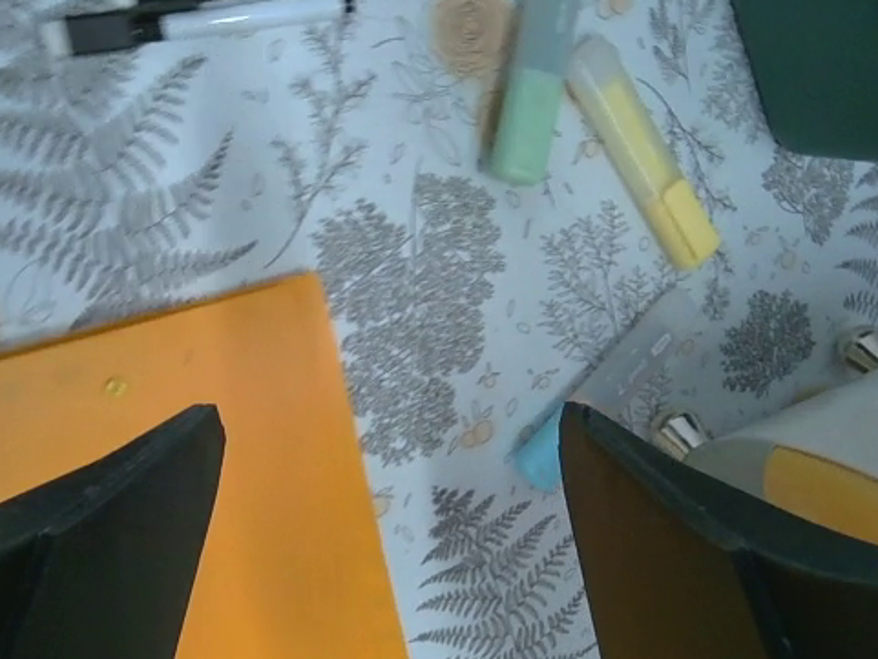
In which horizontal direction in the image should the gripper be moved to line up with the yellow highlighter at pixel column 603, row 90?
right
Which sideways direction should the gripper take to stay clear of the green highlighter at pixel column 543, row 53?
left
